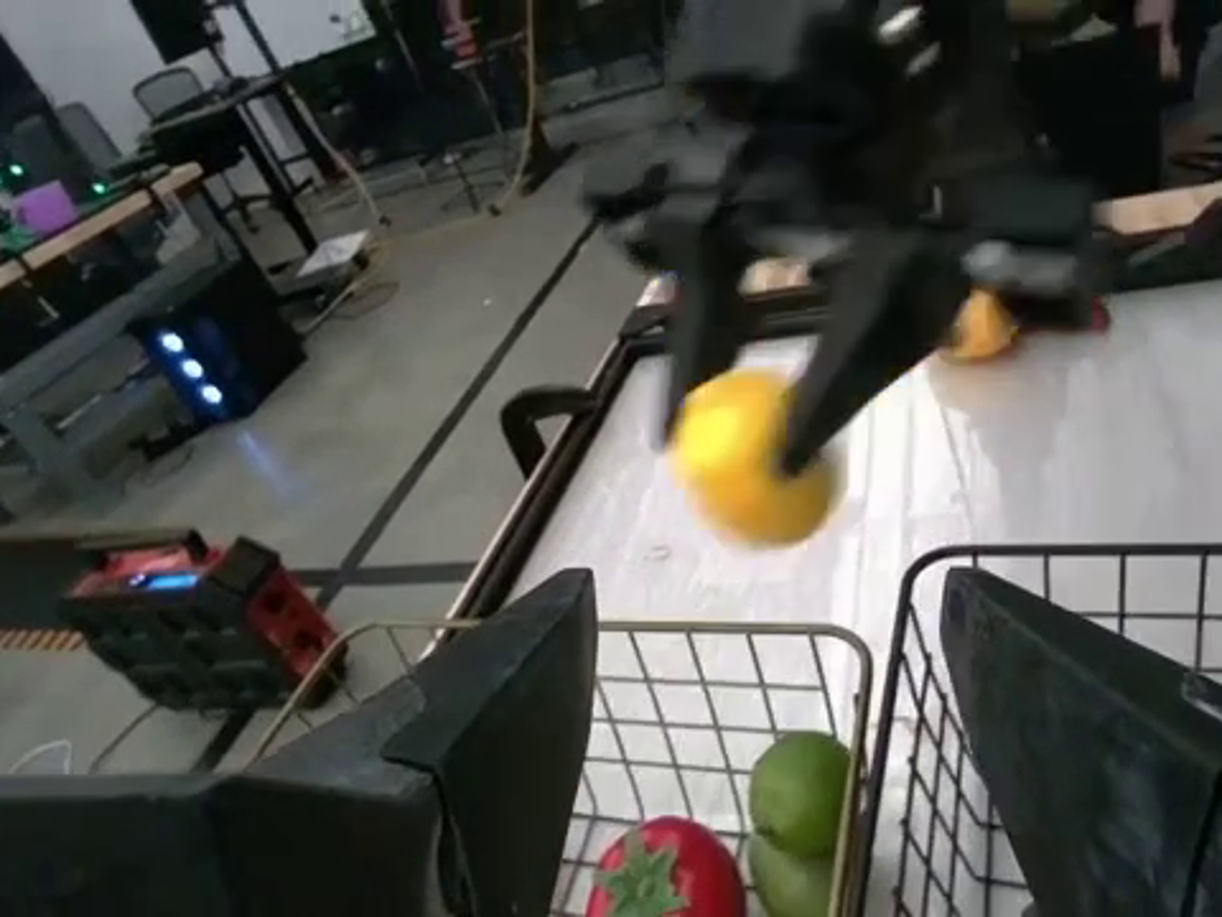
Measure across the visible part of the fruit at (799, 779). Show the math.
True size ≈ 4.9 cm
Edge pixels: (786, 849), (809, 732)
Apparent size = √((809 − 786)² + (849 − 732)²) = 119 px
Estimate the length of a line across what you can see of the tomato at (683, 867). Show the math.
True size ≈ 5.8 cm
Edge pixels: (599, 867), (737, 867)
Apparent size = 737 − 599 = 138 px
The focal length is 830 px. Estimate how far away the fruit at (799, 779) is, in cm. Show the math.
Depth = focal length × true size / apparent size = 830 × 4.9 / 119 = 34.2 cm
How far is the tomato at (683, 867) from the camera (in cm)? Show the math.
Depth = focal length × true size / apparent size = 830 × 5.8 / 138 = 34.9 cm
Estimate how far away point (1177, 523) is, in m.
0.489
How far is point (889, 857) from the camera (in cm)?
38.7
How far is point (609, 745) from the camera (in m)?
0.485
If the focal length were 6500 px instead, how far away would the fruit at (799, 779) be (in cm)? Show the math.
Depth = focal length × true size / apparent size = 6500 × 4.9 / 119 = 267.6 cm
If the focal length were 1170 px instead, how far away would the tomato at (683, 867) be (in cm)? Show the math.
Depth = focal length × true size / apparent size = 1170 × 5.8 / 138 = 49.2 cm
